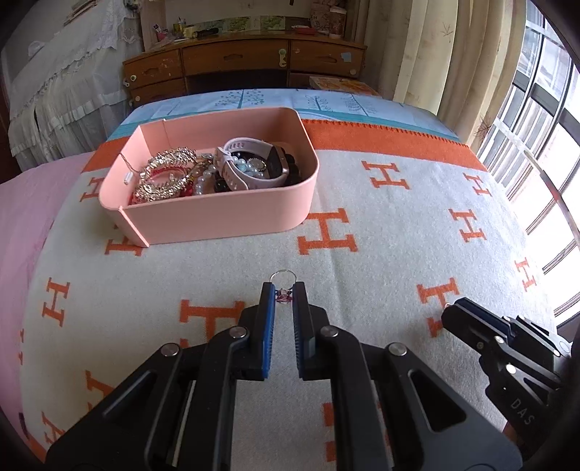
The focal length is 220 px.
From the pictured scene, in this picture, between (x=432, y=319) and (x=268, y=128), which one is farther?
(x=268, y=128)

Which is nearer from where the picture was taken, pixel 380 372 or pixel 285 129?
pixel 380 372

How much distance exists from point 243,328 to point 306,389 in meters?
0.068

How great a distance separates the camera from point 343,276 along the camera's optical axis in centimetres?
15.4

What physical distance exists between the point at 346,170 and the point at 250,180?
4.34 inches

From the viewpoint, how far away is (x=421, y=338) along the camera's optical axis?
4.87 inches

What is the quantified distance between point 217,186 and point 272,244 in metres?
0.071

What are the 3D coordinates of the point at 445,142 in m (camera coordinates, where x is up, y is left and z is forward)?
(0.148, -0.281, 0.295)

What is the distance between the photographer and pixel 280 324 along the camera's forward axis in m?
0.133

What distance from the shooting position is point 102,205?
0.403 feet

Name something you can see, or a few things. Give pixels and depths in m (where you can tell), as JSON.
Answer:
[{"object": "pink stone", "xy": [284, 296], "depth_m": 0.138}, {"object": "pink sheet", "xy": [22, 217]}, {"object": "wooden dresser", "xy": [236, 65], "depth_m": 0.801}, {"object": "pink jewelry box", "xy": [218, 217], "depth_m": 0.149}, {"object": "pale watch", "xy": [250, 163]}]

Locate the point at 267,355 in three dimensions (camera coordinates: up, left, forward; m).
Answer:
(-0.048, 0.006, 0.073)

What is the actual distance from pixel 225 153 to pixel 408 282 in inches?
7.03

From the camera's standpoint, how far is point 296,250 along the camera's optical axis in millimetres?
166

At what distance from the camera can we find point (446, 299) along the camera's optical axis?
140mm

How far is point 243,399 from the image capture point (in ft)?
0.336

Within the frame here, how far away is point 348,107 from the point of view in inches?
13.16

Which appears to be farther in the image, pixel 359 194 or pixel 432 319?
pixel 359 194
